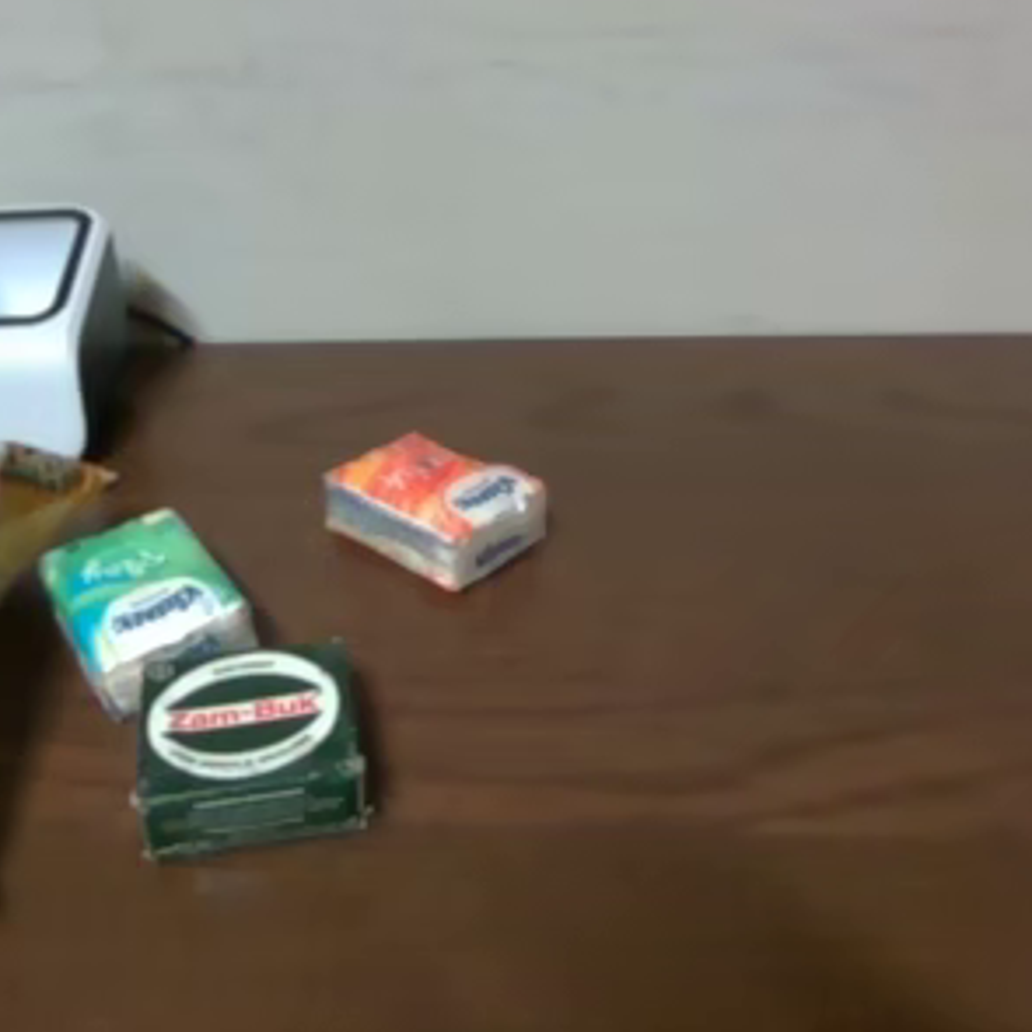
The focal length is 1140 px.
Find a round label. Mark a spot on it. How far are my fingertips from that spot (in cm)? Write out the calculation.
Where the fingertips would meet: pixel (459, 930), depth: about 9.5 cm
Round label: pixel (243, 715), depth: about 32.6 cm
Forward = object depth - fingertip depth = 32.6 - 9.5 = 23.1 cm
Right of the fingertips: about -6.3 cm
Down from the fingertips: about 2.3 cm
Total distance = sqrt(forward^2 + right^2 + down^2) = sqrt(23.1^2 + (-6.3)^2 + 2.3^2) = 24.1 cm
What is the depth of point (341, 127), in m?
0.560
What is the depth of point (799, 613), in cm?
39.6
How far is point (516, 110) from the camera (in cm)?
54.9
